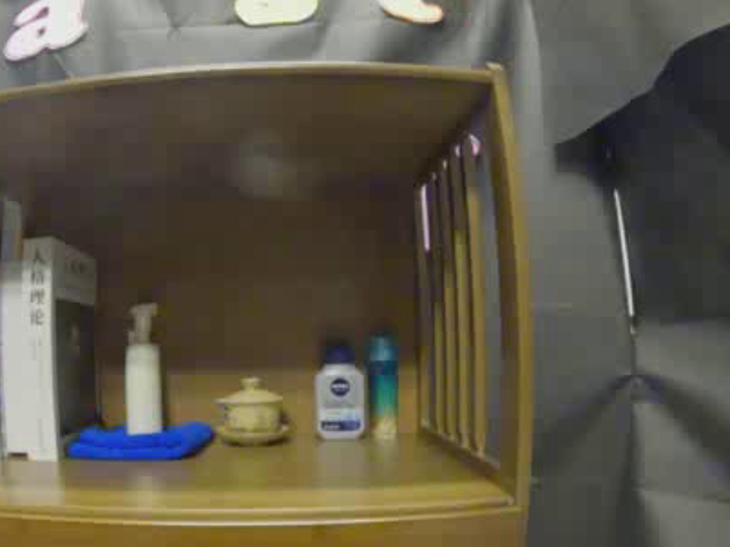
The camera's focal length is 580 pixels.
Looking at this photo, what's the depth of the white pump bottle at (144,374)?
Approximately 0.667 meters
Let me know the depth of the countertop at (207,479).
Approximately 0.479 meters
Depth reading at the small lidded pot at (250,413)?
Approximately 0.644 meters
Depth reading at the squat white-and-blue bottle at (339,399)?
Approximately 0.703 meters
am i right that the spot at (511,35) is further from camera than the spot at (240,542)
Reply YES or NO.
YES
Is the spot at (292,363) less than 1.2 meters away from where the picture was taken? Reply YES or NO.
YES
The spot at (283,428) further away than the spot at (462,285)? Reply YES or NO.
YES
